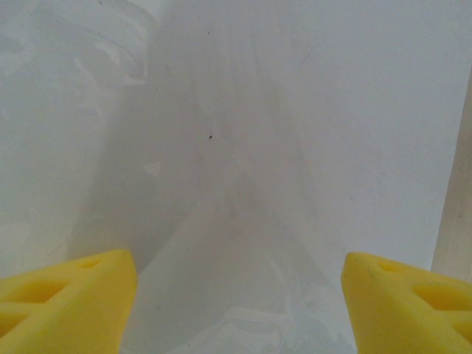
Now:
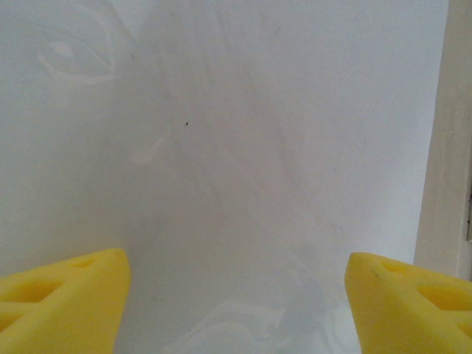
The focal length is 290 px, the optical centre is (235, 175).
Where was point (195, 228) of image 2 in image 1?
[305, 249]
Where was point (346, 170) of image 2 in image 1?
[419, 204]
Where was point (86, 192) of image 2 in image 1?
[231, 215]
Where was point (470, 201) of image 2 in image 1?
out of view
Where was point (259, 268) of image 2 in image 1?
hidden
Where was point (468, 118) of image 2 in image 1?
out of view
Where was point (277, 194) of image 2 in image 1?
[366, 222]
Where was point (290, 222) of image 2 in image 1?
[374, 247]
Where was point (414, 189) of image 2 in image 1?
out of view
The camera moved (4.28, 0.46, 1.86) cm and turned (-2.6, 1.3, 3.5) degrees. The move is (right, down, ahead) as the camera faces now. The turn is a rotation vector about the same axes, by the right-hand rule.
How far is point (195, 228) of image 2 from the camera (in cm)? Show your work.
In image 1: (305, 249)
Lens distortion: small
With the camera's turn undone = (305, 249) rotated by (2.6, -1.3, -3.5) degrees = (301, 231)
Parallax in x = 301 − 195 = 106 px
Pixels from centre = 301 − 235 = 66 px
Depth = (focal length × move right − pixels from centre × move ahead) / parallax = (290 × 4.28 − 66 × 1.86) / 106 = (1241.2 − 122.76) / 106 = 1118.44 / 106 = 10.6 cm
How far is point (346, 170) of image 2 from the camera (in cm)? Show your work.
In image 1: (419, 204)
Lens distortion: small
With the camera's turn undone = (419, 204) rotated by (2.6, -1.3, -3.5) degrees = (410, 180)
Parallax in x = 410 − 346 = 64 px
Pixels from centre = 410 − 235 = 175 px
Depth = (focal length × move right − pixels from centre × move ahead) / parallax = (290 × 4.28 − 175 × 1.86) / 64 = (1241.2 − 325.5) / 64 = 915.7 / 64 = 14.3 cm
